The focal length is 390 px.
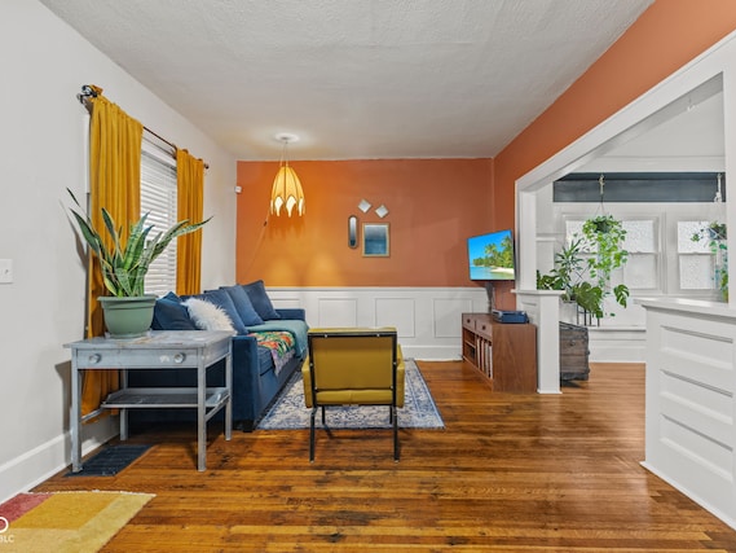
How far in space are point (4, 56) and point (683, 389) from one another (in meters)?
3.88

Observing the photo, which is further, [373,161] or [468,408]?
[373,161]

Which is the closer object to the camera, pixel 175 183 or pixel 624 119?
pixel 624 119

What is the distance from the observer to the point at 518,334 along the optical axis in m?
3.86

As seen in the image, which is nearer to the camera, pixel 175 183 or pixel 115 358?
pixel 115 358

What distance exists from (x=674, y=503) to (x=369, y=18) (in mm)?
3098

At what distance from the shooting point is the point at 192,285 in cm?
391

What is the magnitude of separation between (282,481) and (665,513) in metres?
1.91

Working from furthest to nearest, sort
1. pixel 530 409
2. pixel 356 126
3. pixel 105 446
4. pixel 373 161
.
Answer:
1. pixel 373 161
2. pixel 356 126
3. pixel 530 409
4. pixel 105 446

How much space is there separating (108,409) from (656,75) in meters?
3.90

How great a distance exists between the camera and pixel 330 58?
2.81 m

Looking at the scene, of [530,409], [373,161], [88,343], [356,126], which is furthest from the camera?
[373,161]

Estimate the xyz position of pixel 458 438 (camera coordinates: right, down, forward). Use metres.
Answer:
(0.63, 1.12, 2.72)

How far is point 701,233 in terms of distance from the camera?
16.4 ft

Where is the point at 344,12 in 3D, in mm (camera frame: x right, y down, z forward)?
(-135, -1544, 2303)

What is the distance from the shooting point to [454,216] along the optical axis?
537 cm

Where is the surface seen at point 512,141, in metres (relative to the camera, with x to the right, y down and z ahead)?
(1.69, -1.57, 4.58)

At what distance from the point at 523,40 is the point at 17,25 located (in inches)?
115

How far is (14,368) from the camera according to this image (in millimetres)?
2066

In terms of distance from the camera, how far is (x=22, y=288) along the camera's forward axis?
2115 millimetres

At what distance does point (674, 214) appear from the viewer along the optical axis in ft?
16.5

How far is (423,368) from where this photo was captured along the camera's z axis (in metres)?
4.79

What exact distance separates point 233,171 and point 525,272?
12.9 ft
